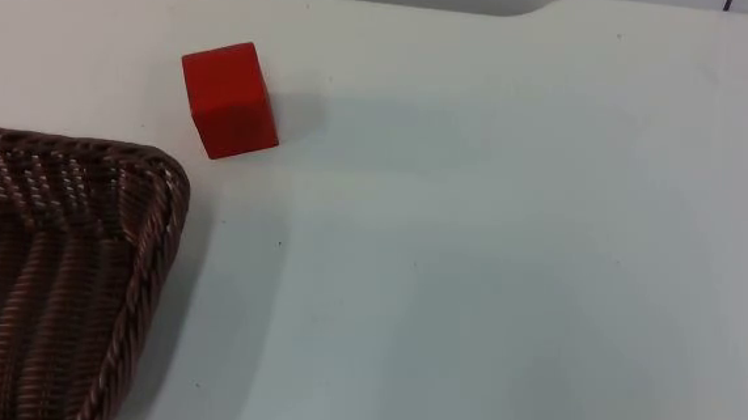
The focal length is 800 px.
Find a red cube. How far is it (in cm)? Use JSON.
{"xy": [229, 98], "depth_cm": 50.8}
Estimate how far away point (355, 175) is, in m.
0.538
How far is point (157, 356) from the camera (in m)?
0.485
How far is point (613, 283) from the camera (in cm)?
49.3
